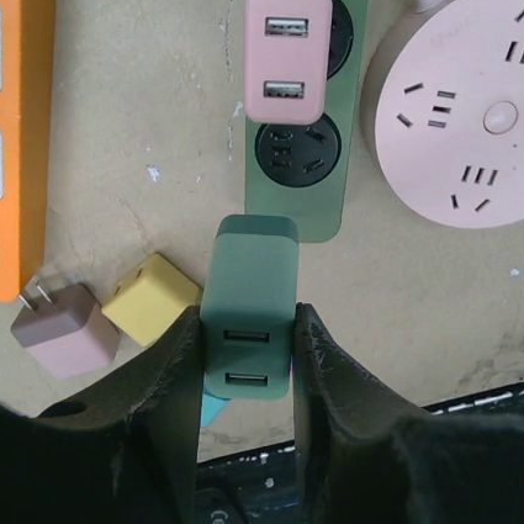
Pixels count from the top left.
Is pulling the round pink socket hub located at column 498, row 109 to the right in the photo a way to move it away from the seated green adapter located at column 249, row 302?
yes
If a flash went off at the camera, which object would its light reach last, the round pink socket hub located at column 498, row 109 or the seated green adapter located at column 249, row 302?
the round pink socket hub
Reading the photo left to right like a line of English text, do you come to the round pink socket hub located at column 498, row 109 before or after the photo's centre?
after
A case fits the round pink socket hub located at column 498, row 109 snugly. Would there be room to spare if the seated green adapter located at column 249, row 302 were put in it instead?
yes
If you slide a card upward over the picture from the bottom, which of the round pink socket hub located at column 498, row 109 or the seated green adapter located at column 249, row 302 disappears later?
the round pink socket hub
Turn the image a quarter turn anticlockwise: which of the round pink socket hub located at column 498, row 109 or the seated green adapter located at column 249, row 302 is then nearer the left-hand edge?
the round pink socket hub
